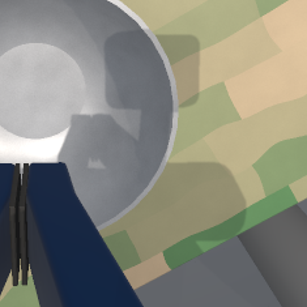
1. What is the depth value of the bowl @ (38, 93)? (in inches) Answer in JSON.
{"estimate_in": 15.7}
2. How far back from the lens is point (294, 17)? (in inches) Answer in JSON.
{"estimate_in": 16.4}
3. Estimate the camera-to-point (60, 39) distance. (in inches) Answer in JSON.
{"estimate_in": 15.2}
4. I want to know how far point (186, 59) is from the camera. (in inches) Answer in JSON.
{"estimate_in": 16.2}
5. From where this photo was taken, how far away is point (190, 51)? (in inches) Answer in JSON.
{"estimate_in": 16.2}
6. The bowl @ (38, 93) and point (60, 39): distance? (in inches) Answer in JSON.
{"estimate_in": 1.5}
